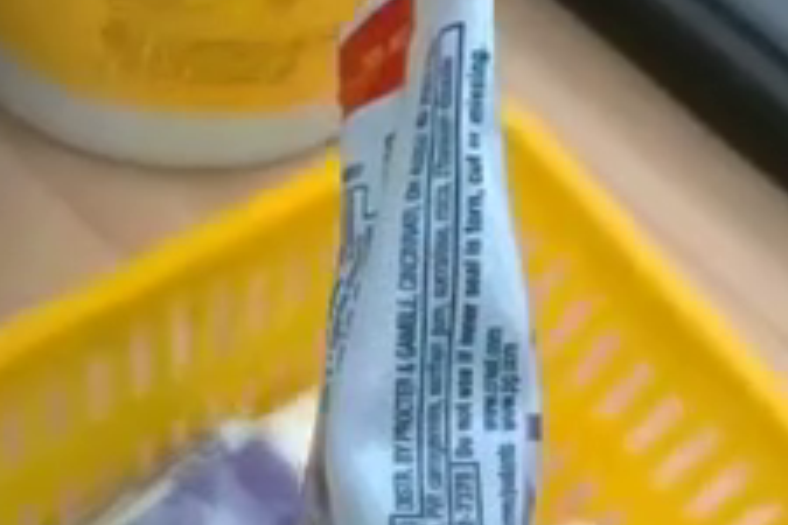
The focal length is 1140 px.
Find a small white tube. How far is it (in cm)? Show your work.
Location: (422, 323)
Edges: (312, 466), (536, 479)
Apparent size = √((536 − 312)² + (479 − 466)²) = 224 px
Real size ≈ 2.1 cm
Depth = focal length × real size ÷ apparent size = 1140 × 2.1 ÷ 224 = 10.7 cm
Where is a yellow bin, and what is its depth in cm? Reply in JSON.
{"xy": [775, 502], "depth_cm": 16.8}
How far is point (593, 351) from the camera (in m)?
0.18
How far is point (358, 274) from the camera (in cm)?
11.1
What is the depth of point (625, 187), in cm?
25.3
